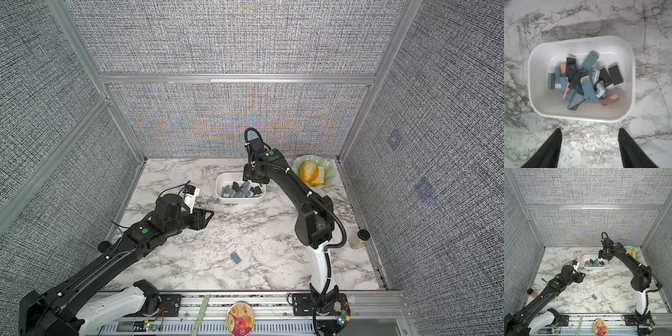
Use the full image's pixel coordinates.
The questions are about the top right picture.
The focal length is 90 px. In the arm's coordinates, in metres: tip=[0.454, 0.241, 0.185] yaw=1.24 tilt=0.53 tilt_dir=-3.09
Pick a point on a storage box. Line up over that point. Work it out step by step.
Storage box: at (576, 117)
Where the gripper would land: (603, 104)
Offset right in the picture ≈ -0.058 m
Offset up in the picture ≈ -0.022 m
Picture right, in the arm's axes = (cos(yaw), sin(yaw)) = (cos(1.24), sin(1.24)) = (0.325, 0.946)
Picture up, in the arm's axes = (-sin(yaw), cos(yaw)) = (-0.946, 0.325)
Move = offset right · picture right + offset up · picture up = -0.058 · (0.325, 0.946) + (-0.022) · (-0.946, 0.325) = (0.002, -0.062) m
Goal = tip + move = (0.454, 0.241) + (0.002, -0.062) = (0.456, 0.179) m
Length of the move = √(0.002² + (-0.062)²) = 0.062 m
Lined up before the move (within 0.02 m)? 0.062 ≥ 0.02, so no
